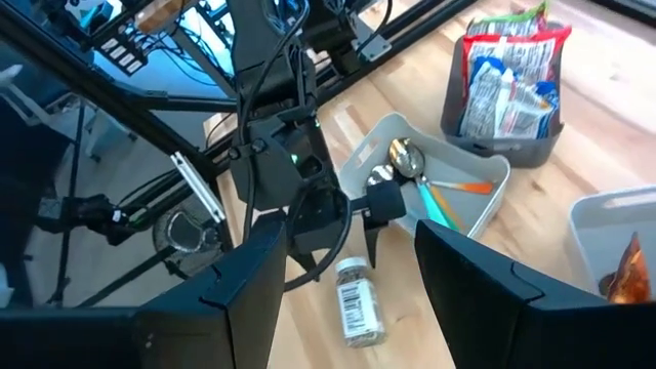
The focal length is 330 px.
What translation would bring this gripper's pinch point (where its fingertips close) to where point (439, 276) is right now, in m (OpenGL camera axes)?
(0.020, -0.007, 0.020)

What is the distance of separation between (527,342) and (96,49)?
6.065 feet

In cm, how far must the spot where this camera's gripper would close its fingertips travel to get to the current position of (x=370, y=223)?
27.8

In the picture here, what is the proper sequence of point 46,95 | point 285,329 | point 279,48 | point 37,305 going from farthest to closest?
point 46,95 > point 37,305 > point 285,329 > point 279,48

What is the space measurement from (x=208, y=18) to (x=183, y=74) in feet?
2.765

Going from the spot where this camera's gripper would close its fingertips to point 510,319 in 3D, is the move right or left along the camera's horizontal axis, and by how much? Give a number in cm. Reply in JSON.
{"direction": "right", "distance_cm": 2.4}

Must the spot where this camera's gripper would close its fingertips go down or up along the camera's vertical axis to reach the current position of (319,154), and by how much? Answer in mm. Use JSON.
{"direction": "up", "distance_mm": 48}

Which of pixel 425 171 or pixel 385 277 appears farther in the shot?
pixel 425 171

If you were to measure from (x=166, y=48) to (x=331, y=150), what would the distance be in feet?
4.529

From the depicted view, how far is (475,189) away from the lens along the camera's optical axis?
0.466 metres

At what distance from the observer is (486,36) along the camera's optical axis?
42.4 centimetres

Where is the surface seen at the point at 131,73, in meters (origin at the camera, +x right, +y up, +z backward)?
(-0.927, 0.523, -1.586)

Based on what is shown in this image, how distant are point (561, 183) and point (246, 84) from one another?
40.6 cm

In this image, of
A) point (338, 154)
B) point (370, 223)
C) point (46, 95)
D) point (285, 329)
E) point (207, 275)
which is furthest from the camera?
point (46, 95)

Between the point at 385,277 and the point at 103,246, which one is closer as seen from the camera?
the point at 385,277

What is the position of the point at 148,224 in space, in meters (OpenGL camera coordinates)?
(-0.397, -0.095, -0.744)

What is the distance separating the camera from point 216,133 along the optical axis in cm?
77.5

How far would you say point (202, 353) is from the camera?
0.161 ft

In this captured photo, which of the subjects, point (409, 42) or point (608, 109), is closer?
point (608, 109)

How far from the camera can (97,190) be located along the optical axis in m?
2.491

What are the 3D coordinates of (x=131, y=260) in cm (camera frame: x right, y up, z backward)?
(-112.8, -45.7, -193.1)

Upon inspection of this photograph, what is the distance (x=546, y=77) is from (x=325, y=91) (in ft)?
1.261

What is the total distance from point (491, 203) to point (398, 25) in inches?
17.39

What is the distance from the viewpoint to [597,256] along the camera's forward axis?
372mm

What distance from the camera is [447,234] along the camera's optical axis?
0.303ft

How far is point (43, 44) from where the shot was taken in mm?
427

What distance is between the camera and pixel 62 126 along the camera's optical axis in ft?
9.401
